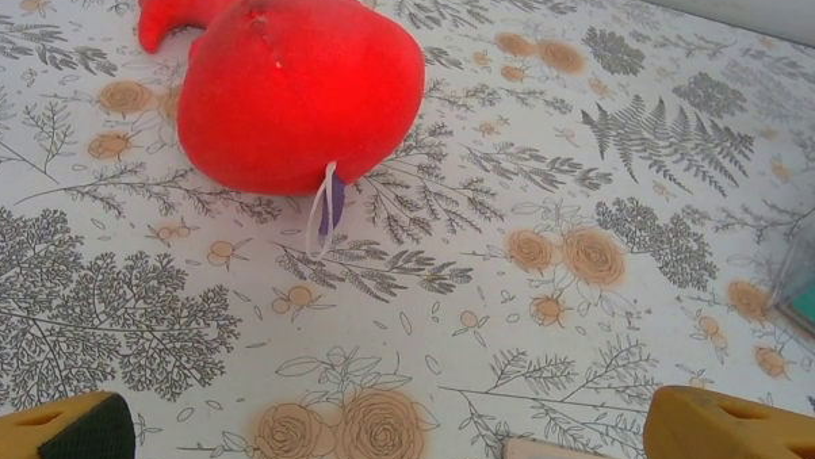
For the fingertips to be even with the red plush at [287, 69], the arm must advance 0.164 meters.
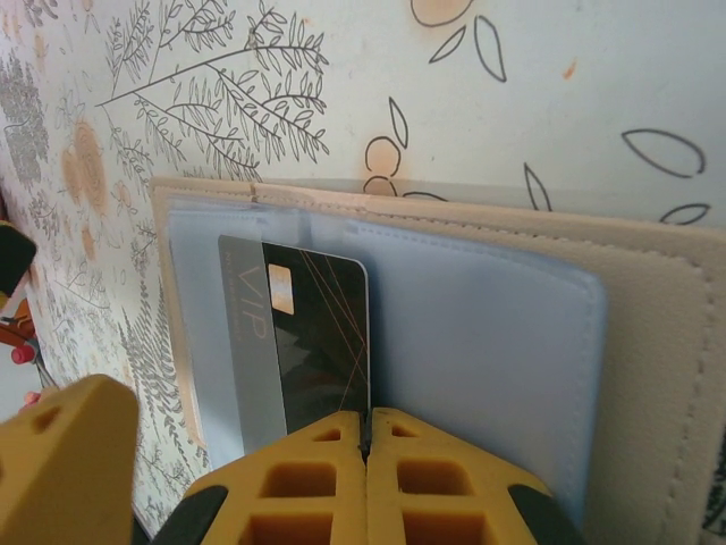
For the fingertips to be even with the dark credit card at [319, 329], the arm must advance 0.012 meters.
